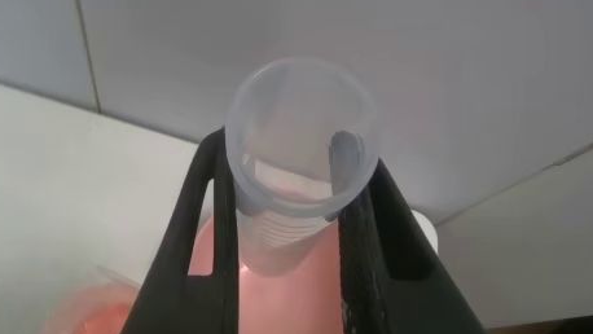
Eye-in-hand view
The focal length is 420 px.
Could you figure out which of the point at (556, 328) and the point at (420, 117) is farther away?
The point at (556, 328)
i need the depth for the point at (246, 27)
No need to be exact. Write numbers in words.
Twenty-nine centimetres
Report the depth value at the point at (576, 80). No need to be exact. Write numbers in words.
Thirty centimetres
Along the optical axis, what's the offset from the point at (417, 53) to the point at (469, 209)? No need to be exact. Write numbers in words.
Eighteen centimetres
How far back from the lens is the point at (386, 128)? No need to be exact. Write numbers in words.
Thirty-seven centimetres
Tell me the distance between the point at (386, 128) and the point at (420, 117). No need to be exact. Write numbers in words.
Three centimetres
